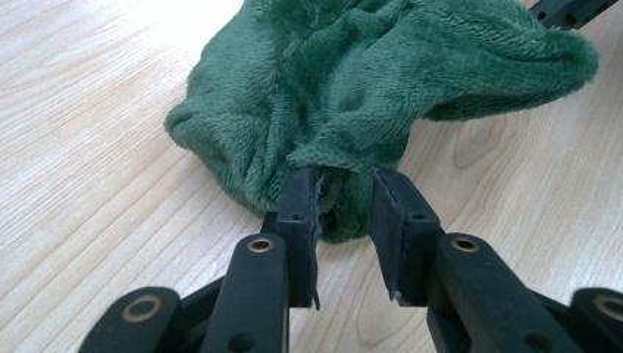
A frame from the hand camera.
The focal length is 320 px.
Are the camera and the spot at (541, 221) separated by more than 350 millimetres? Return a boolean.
false

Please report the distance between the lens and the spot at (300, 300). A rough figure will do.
about 78 millimetres

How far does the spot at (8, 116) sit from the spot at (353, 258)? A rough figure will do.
about 198 millimetres

